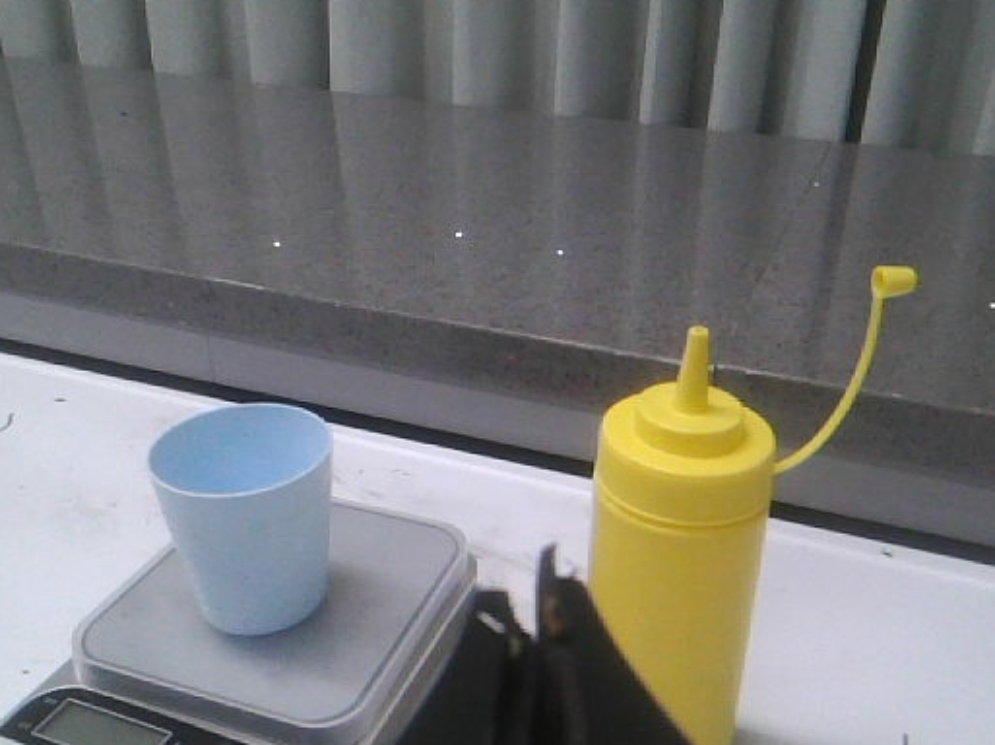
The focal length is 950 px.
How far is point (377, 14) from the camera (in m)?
1.21
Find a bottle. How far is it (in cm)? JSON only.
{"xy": [685, 468], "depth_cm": 30.9}
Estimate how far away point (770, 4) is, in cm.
103.9
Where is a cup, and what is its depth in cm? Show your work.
Position in the image: (237, 470)
Opposite edges: (240, 406), (240, 633)
Apparent size = 633 - 406 = 227 px
Physical size ≈ 9.9 cm
Distance from the camera = focal length * physical size / apparent size = 950 * 9.9 / 227 = 41.4 cm
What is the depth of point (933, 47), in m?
1.00
